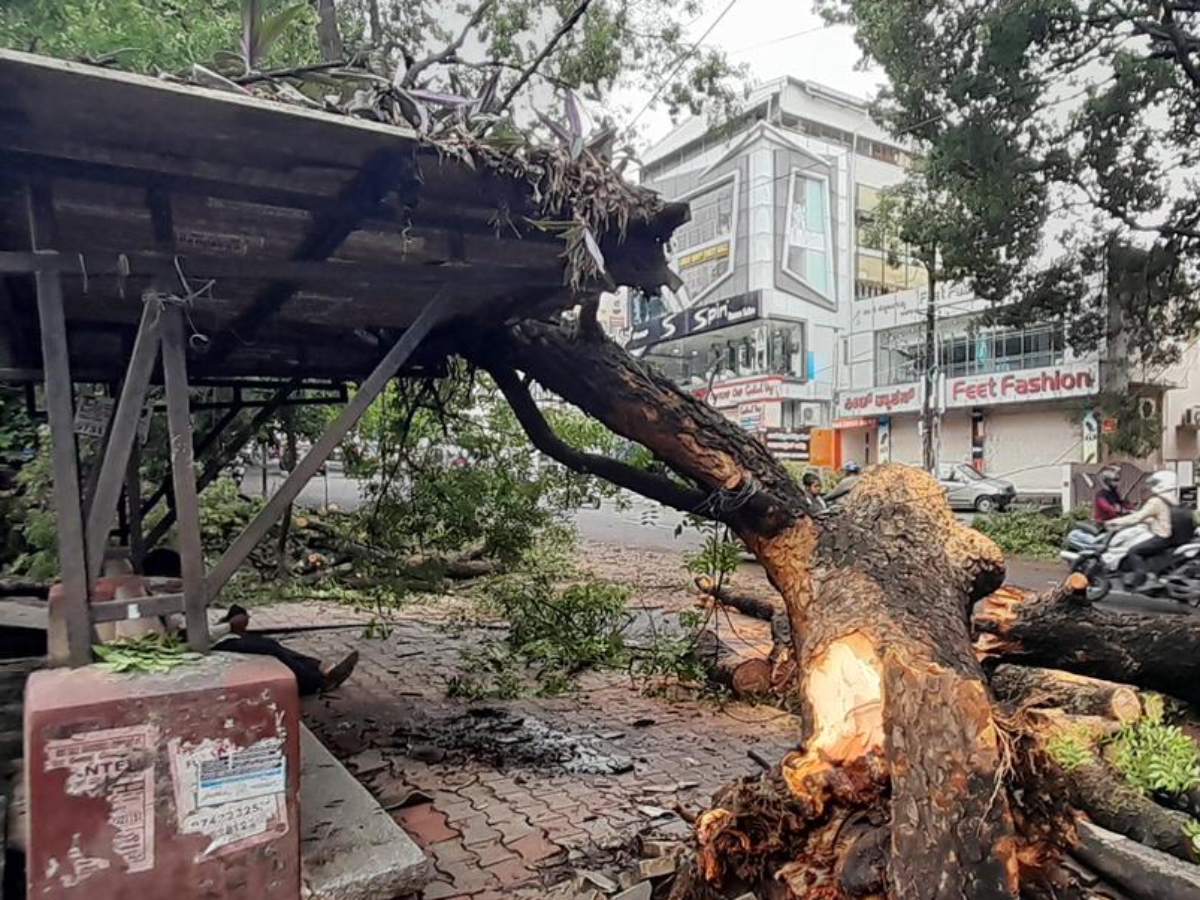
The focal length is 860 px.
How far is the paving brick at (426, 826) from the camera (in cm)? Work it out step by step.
Endpoints: (393, 814), (459, 834)
True size ≈ 32.7 cm
Size in pixels = √((459 − 393)² + (834 − 814)²) = 69 px
Depth = focal length × true size ÷ size in pixels = 860 × 32.7 ÷ 69 = 407.6 cm
